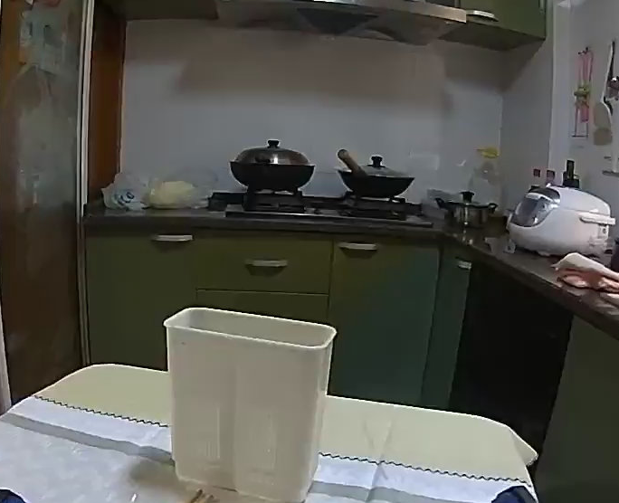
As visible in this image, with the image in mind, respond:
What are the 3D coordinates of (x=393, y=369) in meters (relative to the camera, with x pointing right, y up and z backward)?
(0.324, -0.443, -2.083)

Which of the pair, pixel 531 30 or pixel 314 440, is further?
pixel 531 30

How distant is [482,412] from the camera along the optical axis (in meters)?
1.544

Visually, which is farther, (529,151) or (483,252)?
(529,151)

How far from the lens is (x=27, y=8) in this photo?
1.274m

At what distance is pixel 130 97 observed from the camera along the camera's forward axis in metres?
2.313

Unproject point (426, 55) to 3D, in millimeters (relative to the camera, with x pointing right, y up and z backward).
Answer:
(548, 915, -2438)

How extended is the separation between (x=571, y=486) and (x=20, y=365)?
4.591 feet

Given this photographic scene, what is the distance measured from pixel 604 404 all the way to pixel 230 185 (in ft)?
5.928

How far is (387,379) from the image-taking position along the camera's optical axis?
82.30 inches

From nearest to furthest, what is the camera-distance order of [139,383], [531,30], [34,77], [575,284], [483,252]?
[139,383] < [575,284] < [34,77] < [483,252] < [531,30]

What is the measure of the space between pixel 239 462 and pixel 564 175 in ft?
6.183

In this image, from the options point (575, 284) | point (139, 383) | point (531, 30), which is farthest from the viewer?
point (531, 30)

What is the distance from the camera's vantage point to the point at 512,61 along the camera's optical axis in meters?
2.386

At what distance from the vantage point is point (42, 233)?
1522mm

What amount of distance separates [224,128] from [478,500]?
2108 millimetres

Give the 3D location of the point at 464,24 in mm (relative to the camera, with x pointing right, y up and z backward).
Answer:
(631, 925, -2061)

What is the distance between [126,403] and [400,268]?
4.810ft

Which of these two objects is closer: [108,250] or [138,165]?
[108,250]

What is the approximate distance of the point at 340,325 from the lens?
201.7 cm

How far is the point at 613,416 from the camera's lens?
0.933m

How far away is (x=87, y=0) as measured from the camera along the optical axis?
5.762 ft

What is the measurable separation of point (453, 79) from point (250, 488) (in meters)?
2.360
